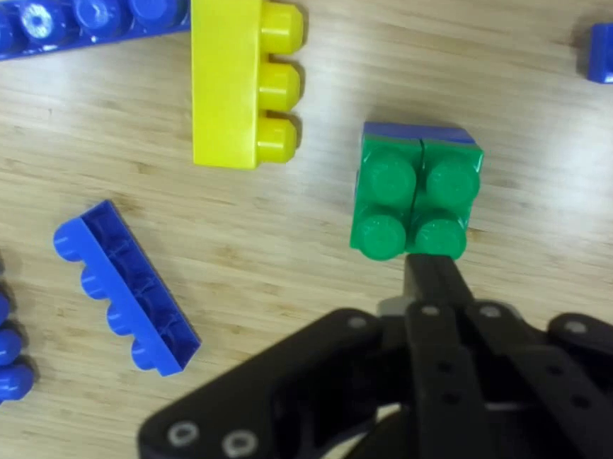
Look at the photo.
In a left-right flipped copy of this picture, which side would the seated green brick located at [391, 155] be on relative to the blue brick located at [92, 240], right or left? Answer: left
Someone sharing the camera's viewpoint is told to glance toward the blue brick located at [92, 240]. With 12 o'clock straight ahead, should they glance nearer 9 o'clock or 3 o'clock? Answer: 9 o'clock
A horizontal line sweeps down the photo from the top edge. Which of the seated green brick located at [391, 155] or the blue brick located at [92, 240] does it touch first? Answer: the seated green brick
